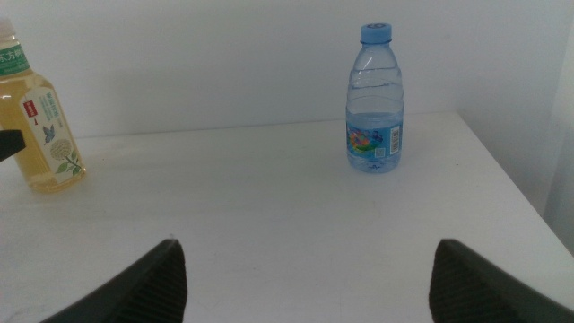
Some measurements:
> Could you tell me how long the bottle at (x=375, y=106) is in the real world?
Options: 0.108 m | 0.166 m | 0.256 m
0.166 m
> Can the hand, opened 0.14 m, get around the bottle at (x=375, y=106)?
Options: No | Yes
Yes
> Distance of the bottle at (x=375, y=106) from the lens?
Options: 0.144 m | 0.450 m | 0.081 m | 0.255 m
0.450 m
